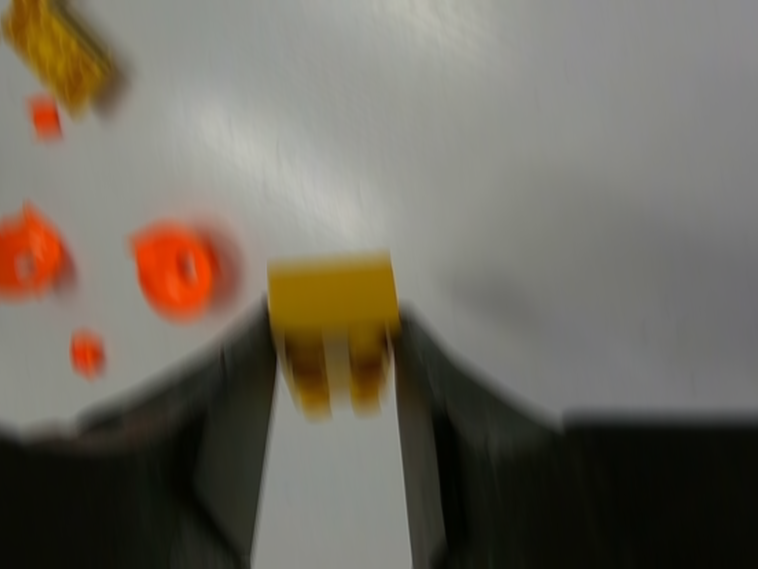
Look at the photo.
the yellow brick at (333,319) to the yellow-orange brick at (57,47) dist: 9 in
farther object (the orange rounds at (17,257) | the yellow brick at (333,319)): The orange rounds
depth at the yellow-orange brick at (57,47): 11 in
